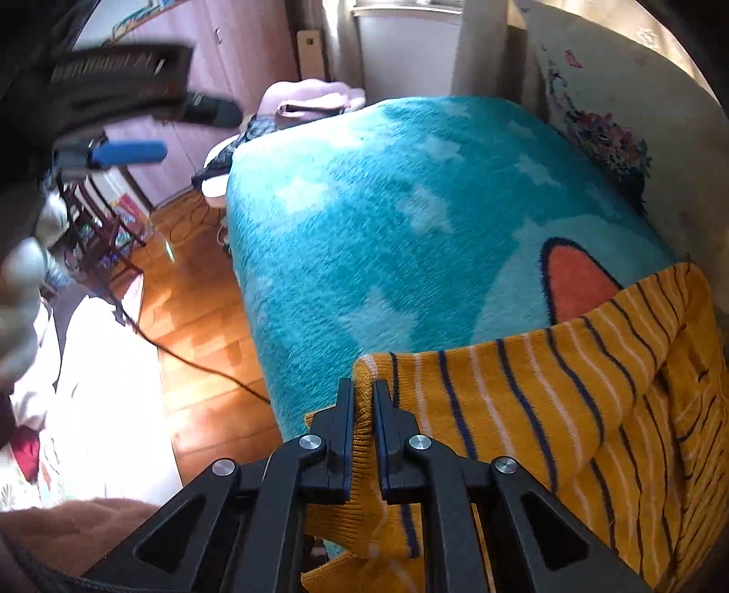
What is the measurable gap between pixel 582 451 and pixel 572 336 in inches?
2.95

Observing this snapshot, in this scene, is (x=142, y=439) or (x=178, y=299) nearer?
(x=142, y=439)

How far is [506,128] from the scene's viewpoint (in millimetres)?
313

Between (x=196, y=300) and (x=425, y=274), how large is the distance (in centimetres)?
122.7

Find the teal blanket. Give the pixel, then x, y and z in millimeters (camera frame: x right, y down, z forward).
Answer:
(387, 219), at (24, -81, 231)

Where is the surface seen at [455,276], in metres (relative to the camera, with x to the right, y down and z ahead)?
(0.072, -0.028, 0.201)

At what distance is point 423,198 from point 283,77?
5.349 feet

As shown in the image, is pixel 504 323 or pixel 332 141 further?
pixel 332 141

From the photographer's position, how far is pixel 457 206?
237 millimetres

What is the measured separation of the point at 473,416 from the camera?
0.125 metres

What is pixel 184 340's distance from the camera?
1.048 meters

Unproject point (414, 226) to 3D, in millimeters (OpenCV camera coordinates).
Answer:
(46, -75, 227)

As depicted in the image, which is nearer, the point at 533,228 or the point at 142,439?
the point at 533,228

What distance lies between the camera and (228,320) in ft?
3.509

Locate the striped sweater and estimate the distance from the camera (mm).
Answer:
[569, 402], 119 mm

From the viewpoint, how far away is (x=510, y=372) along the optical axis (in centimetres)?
13.8

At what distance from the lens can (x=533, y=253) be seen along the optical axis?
0.205 metres

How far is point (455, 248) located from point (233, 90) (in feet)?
5.539

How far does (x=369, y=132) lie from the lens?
1.007 ft
